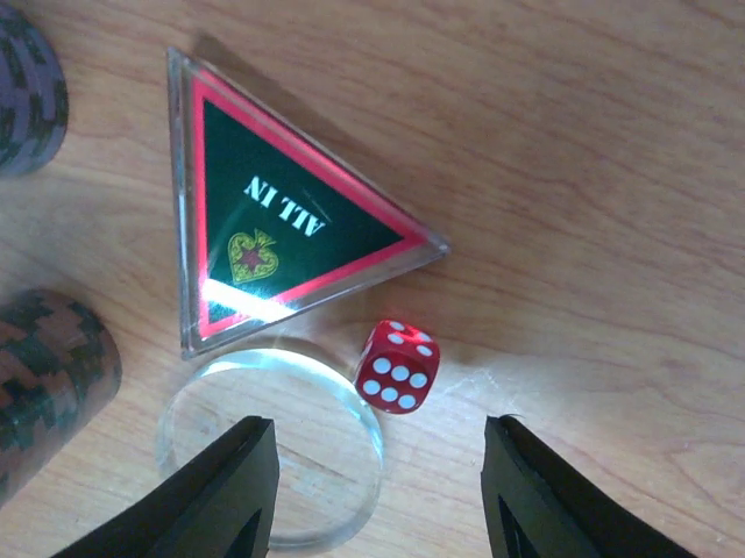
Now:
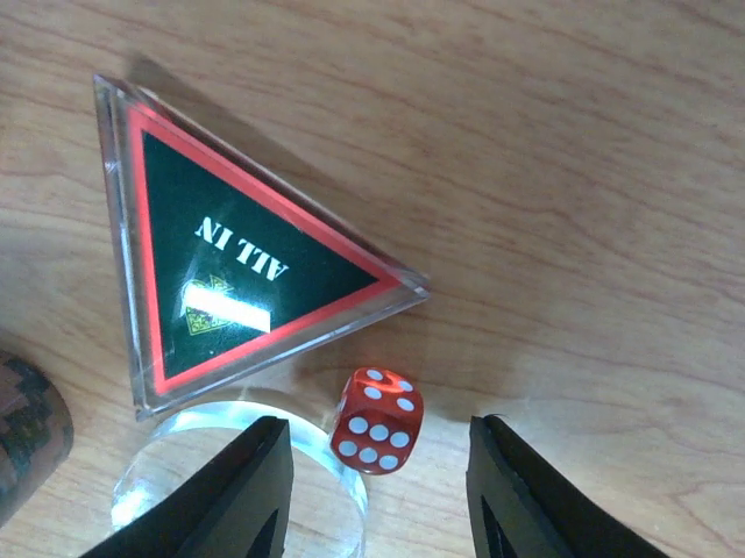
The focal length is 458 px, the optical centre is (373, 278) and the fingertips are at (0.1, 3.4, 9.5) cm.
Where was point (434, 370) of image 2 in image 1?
[450, 326]
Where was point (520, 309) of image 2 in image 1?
[530, 271]
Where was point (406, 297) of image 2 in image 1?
[430, 254]
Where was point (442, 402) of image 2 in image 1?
[456, 356]
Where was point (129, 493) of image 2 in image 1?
[170, 429]
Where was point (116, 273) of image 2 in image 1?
[171, 227]
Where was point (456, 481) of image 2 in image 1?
[466, 433]
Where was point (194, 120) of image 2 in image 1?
[248, 91]
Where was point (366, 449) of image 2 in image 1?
[387, 388]
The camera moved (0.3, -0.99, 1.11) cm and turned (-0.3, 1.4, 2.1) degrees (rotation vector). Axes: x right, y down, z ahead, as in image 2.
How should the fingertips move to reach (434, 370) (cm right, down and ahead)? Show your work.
In image 1: (450, 326)
Lens distortion: small
Without the rotation = (450, 326) rotated by (0.3, -1.4, -2.1) degrees = (440, 321)
Shift in y = 321 - 370 = -49 px
Pixels from centre = 321 - 278 = 43 px
Depth = (focal length · move down - pixels from centre · move ahead) / shift = (458 · (-0.99) - 43 · 1.11) / (-49) = (-453.42 - 47.73) / (-49) = -501.15 / (-49) = 10.2 cm
Right of the camera = (x - centre x) · depth / focal length = (434 - 373) · 10.2 / 458 = 1.4 cm
Down from the camera = (y - centre y) · depth / focal length = (370 - 278) · 10.2 / 458 = 2.0 cm
From the fingertips = (right, down, depth) - fingertips = (1.4, 2.0, 10.2) - (0.1, 3.4, 9.5) = (1.3, -1.4, 0.7) cm
Would closing now pinch that exact spot? maybe
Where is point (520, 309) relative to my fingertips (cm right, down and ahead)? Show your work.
In image 1: (530, 271)
Lens distortion: small
Without the rotation = (530, 271) rotated by (0.3, -1.4, -2.1) degrees = (517, 263)
Shift in y = 263 - 309 = -46 px
Pixels from centre = 263 - 278 = -15 px
Depth = (focal length · move down - pixels from centre · move ahead) / shift = (458 · (-0.99) - (-15) · 1.11) / (-46) = (-453.42 - (-16.65)) / (-46) = -436.77 / (-46) = 9.5 cm
Right of the camera = (x - centre x) · depth / focal length = (520 - 373) · 9.5 / 458 = 3.0 cm
Down from the camera = (y - centre y) · depth / focal length = (309 - 278) · 9.5 / 458 = 0.6 cm
From the fingertips = (right, down, depth) - fingertips = (3.0, 0.6, 9.5) - (0.1, 3.4, 9.5) = (2.9, -2.8, 0.0) cm
Would closing now pinch that exact spot? no
